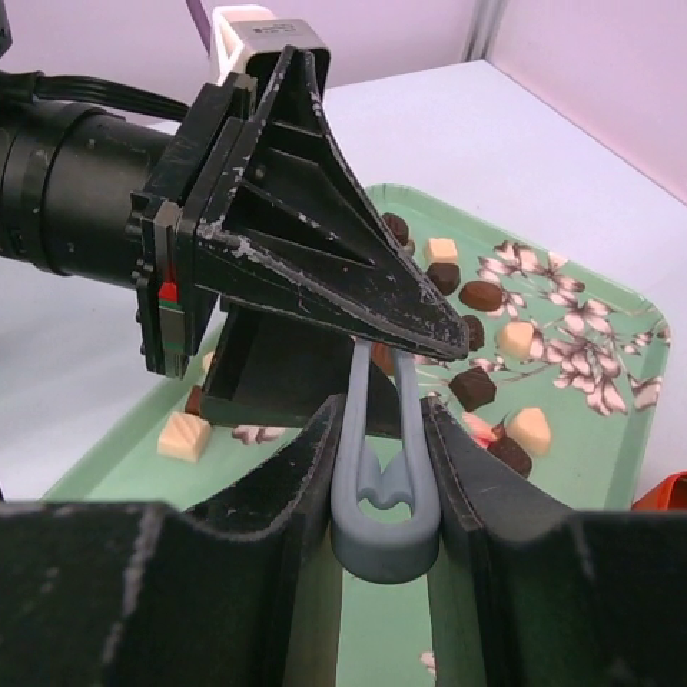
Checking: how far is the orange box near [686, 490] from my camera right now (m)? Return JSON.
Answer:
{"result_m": 0.347}
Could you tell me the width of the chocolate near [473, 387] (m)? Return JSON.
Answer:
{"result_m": 0.028}
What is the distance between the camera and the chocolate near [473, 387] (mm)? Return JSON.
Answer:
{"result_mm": 403}
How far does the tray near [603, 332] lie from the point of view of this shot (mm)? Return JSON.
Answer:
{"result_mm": 482}
